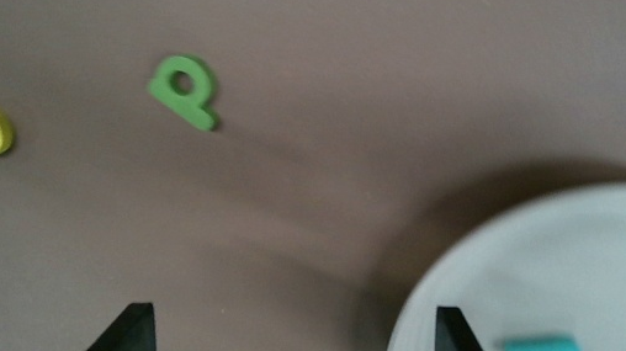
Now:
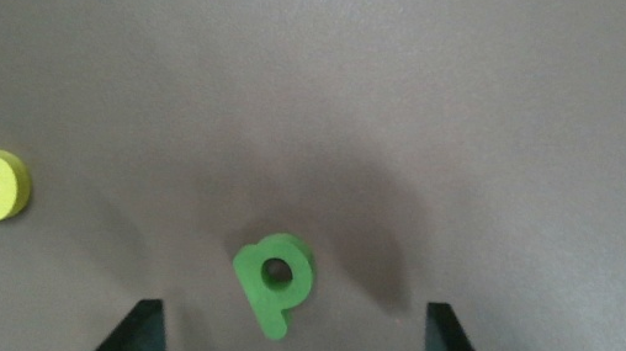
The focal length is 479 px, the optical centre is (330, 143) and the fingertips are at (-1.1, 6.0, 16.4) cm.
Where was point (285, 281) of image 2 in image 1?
[192, 86]
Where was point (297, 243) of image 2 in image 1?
[184, 55]
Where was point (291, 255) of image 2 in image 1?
[185, 65]
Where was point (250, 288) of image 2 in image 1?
[170, 102]
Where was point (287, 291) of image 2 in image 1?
[196, 91]
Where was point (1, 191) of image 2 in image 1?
out of view
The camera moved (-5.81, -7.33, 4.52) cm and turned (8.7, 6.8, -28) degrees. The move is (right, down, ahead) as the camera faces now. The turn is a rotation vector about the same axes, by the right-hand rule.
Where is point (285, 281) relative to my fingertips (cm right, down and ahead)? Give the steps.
Same point in image 1: (192, 86)
Lens distortion: small
Without the rotation = (192, 86) rotated by (-8.7, -6.8, 28) degrees = (160, 82)
Shift in y = 82 - 281 = -199 px
Pixels from centre = 82 - 143 = -61 px
Depth = (focal length * move down - pixels from centre * move ahead) / shift = (479 * (-7.33) - (-61) * 4.52) / (-199) = (-3511.07 - (-275.72)) / (-199) = -3235.35 / (-199) = 16.3 cm
Right of the camera = (x - centre x) * depth / focal length = (285 - 330) * 16.3 / 479 = -1.5 cm
Down from the camera = (y - centre y) * depth / focal length = (281 - 143) * 16.3 / 479 = 4.7 cm
Offset = (right, down, depth) - fingertips = (-1.5, 4.7, 16.3) - (-1.1, 6.0, 16.4) = (-0.4, -1.3, -0.1) cm
Would the fingertips close on that exact spot? maybe
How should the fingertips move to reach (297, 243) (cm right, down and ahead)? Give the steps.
Same point in image 1: (184, 55)
Lens distortion: small
Without the rotation = (184, 55) rotated by (-8.7, -6.8, 28) degrees = (169, 52)
Shift in y = 52 - 243 = -191 px
Pixels from centre = 52 - 143 = -91 px
Depth = (focal length * move down - pixels from centre * move ahead) / shift = (479 * (-7.33) - (-91) * 4.52) / (-191) = (-3511.07 - (-411.32)) / (-191) = -3099.75 / (-191) = 16.2 cm
Right of the camera = (x - centre x) * depth / focal length = (297 - 330) * 16.2 / 479 = -1.1 cm
Down from the camera = (y - centre y) * depth / focal length = (243 - 143) * 16.2 / 479 = 3.4 cm
Offset = (right, down, depth) - fingertips = (-1.1, 3.4, 16.2) - (-1.1, 6.0, 16.4) = (0.0, -2.6, -0.2) cm
Would the fingertips close on that exact spot? no
